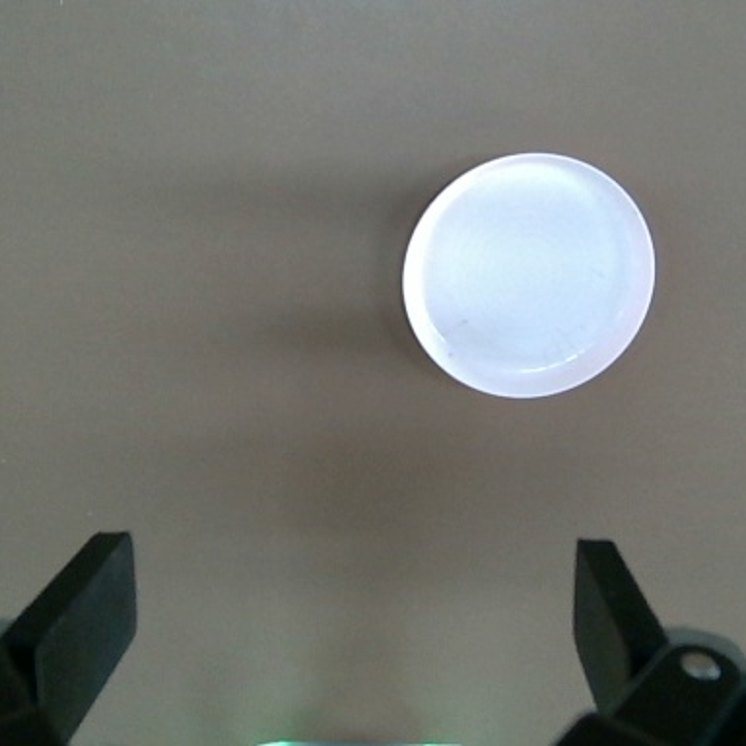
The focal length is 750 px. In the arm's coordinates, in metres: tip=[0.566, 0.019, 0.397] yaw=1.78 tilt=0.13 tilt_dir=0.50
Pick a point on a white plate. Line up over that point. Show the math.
White plate: pixel (529, 274)
Spot straight below the gripper: (368, 232)
Gap right in the picture ~ 0.119 m
Gap up in the picture ~ -0.033 m
Picture right, in the arm's axes = (cos(yaw), sin(yaw)) = (cos(1.78), sin(1.78)) = (-0.208, 0.978)
Picture up, in the arm's axes = (-sin(yaw), cos(yaw)) = (-0.978, -0.208)
Move = gap right * picture right + gap up * picture up = 0.119 * (-0.208, 0.978) + (-0.033) * (-0.978, -0.208) = (0.008, 0.123) m
Target = tip + move = (0.566, 0.019) + (0.008, 0.123) = (0.574, 0.142) m
Length of the move = sqrt(0.008**2 + 0.123**2) = 0.123 m
Lined up before the move (within 0.02 m)? 0.123 >= 0.02, so no
